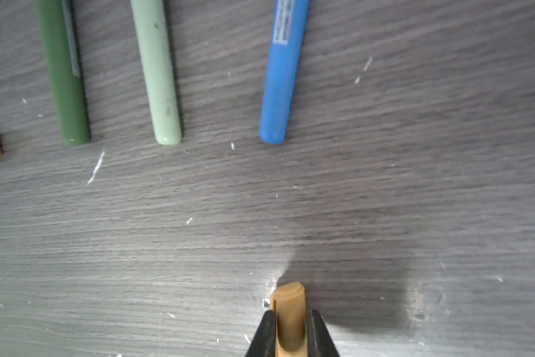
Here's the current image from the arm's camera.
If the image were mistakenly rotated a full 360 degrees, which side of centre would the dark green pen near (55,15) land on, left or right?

Left.

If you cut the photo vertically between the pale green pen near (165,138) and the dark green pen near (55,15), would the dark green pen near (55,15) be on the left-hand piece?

Yes.

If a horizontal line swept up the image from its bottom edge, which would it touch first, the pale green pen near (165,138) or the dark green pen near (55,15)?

The pale green pen.

